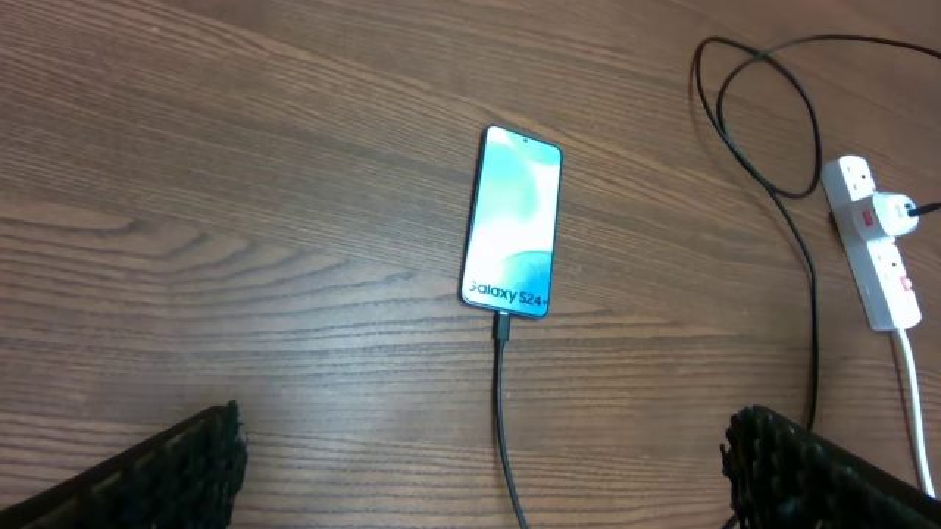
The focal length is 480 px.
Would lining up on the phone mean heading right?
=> Yes
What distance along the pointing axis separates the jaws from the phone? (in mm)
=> 289 millimeters
